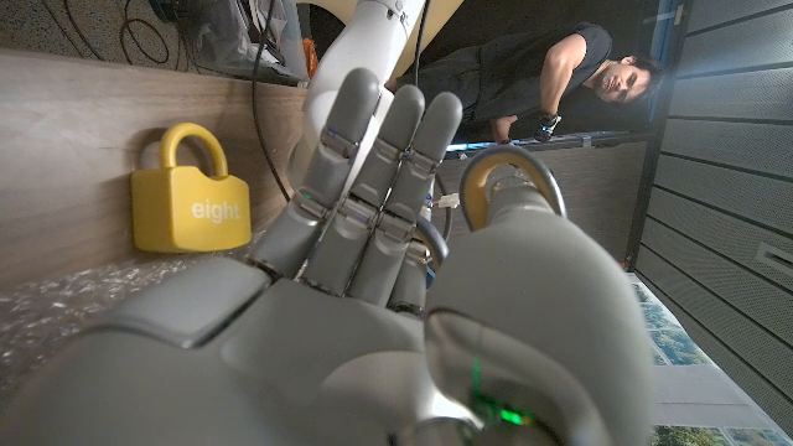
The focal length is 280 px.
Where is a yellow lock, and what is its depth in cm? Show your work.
Pixel: (191, 206)
Opposite edges: (187, 123), (192, 250)
Apparent span = √((192 − 187)² + (250 − 123)²) = 127 px
True span ≈ 7.9 cm
Distance = focal length × true span / apparent span = 280 × 7.9 / 127 = 17.4 cm
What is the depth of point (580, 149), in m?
1.810
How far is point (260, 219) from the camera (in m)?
0.276
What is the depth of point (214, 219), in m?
0.187
